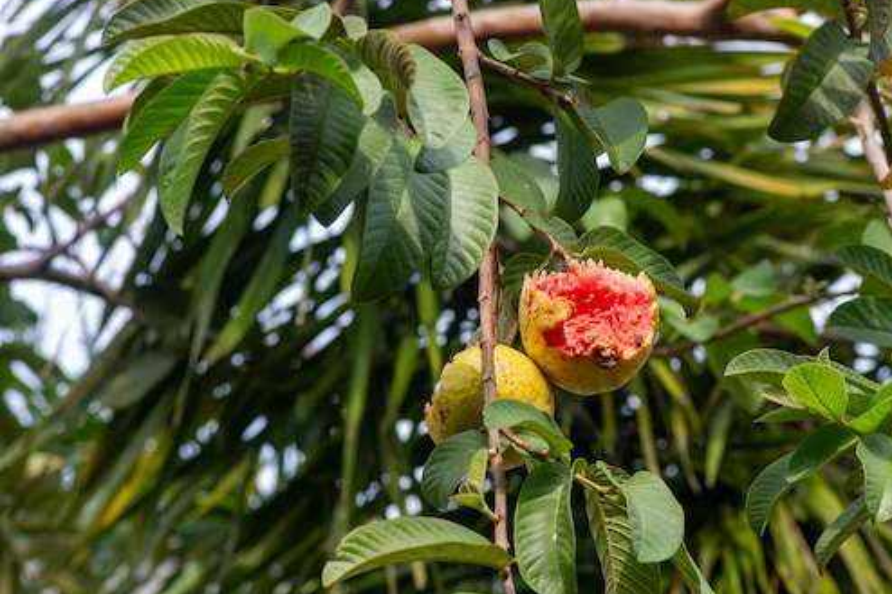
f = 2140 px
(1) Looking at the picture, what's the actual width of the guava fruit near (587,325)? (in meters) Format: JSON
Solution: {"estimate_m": 0.069}
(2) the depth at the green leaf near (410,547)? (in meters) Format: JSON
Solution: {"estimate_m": 0.975}
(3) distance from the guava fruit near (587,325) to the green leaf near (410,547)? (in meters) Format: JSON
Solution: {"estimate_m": 0.185}
